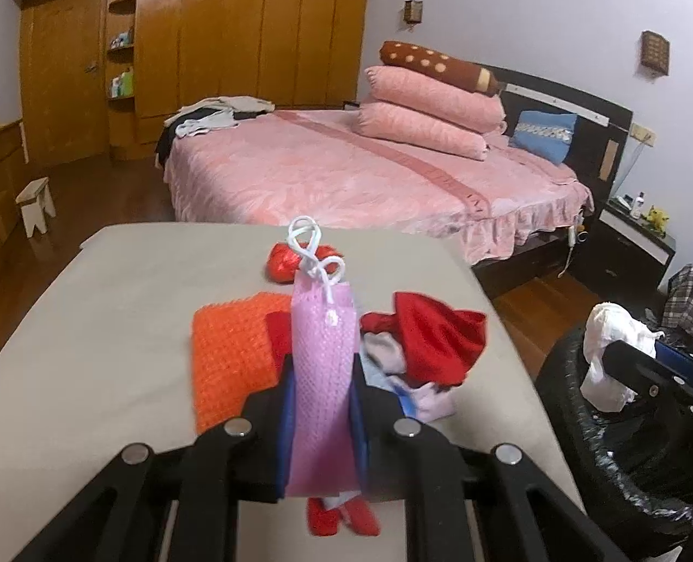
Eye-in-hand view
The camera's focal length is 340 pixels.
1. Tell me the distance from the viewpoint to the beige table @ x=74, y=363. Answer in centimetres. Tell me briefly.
24.1 cm or so.
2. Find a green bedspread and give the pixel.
The camera can't see the green bedspread from here.
